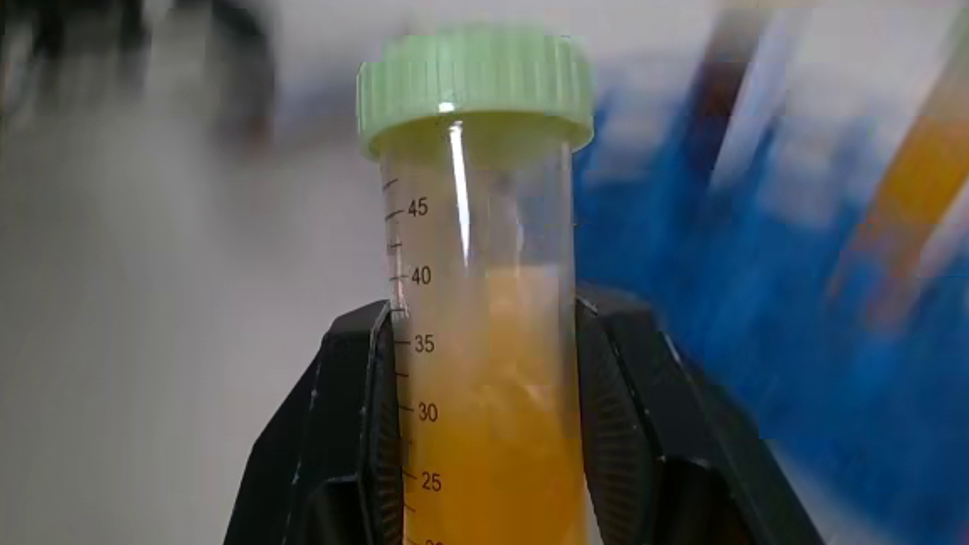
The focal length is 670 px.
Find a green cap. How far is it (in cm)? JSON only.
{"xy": [460, 69], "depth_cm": 8.6}
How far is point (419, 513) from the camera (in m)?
0.09
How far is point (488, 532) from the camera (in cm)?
8.9
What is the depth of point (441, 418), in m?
0.09
